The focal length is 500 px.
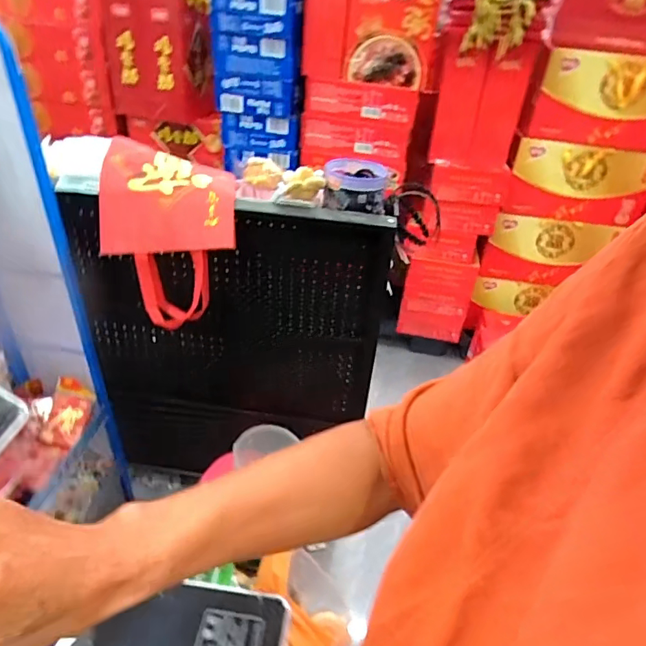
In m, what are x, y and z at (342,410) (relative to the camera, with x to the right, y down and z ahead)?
(0.052, 0.230, 1.301)

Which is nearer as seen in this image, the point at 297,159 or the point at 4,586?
the point at 4,586

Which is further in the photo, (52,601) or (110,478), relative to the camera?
(110,478)

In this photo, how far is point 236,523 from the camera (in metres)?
0.31

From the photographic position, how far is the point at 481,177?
1.76 m

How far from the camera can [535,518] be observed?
0.757ft

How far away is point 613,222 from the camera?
1.85 m

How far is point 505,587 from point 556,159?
1.83 metres

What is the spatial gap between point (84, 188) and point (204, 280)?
0.29 meters

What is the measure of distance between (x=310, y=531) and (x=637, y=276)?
254mm

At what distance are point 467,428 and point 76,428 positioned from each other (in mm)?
1076

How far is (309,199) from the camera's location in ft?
3.34

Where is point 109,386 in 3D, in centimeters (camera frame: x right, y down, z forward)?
(-52.8, 15.6, 123.0)

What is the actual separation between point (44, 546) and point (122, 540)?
0.04 metres

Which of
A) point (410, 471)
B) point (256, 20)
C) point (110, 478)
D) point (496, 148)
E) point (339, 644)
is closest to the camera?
point (410, 471)

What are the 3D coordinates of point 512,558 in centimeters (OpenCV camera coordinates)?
(8.9, 11.1, 23.4)

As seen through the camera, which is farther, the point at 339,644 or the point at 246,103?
the point at 246,103

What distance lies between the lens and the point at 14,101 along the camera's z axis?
881 millimetres

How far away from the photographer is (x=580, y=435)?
224mm

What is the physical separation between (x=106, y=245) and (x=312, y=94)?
1.06 m

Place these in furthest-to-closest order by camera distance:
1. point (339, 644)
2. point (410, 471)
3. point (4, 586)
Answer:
1. point (339, 644)
2. point (410, 471)
3. point (4, 586)

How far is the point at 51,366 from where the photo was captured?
3.872ft

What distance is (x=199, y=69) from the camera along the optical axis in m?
1.84
